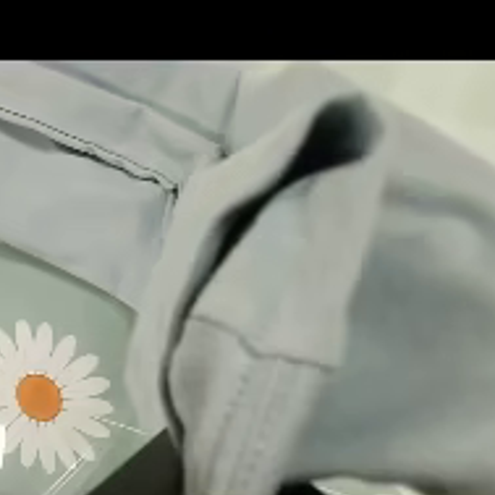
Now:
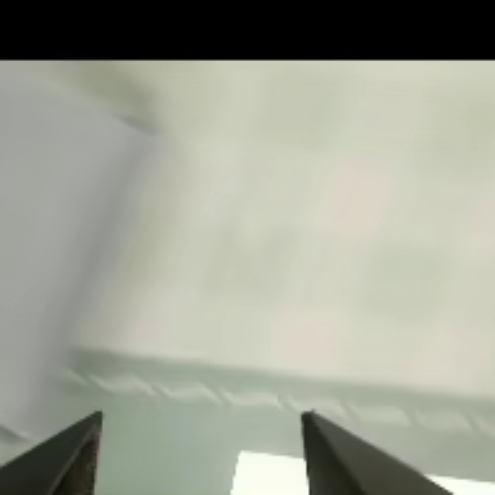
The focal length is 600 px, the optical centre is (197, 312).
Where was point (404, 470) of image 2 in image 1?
on the gripper
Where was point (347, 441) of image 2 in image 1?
on the gripper
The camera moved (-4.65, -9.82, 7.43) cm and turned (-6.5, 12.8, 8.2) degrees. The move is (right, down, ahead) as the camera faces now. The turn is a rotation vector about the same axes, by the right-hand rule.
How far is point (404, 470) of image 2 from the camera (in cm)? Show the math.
In image 1: it moves with the camera, so can't triangulate
Depth ~ 14.9 cm
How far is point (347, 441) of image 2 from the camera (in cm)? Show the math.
In image 1: it moves with the camera, so can't triangulate
Depth ~ 16.8 cm
